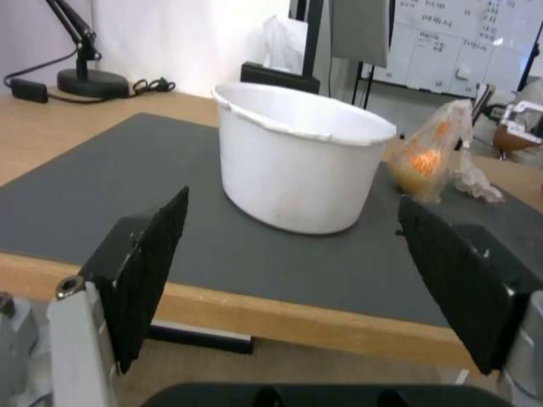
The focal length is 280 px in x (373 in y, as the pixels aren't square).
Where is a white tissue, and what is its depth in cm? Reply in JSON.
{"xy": [285, 34], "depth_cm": 69.9}
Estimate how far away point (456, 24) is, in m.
2.563
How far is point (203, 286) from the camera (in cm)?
22.5
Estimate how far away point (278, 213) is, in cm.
30.5
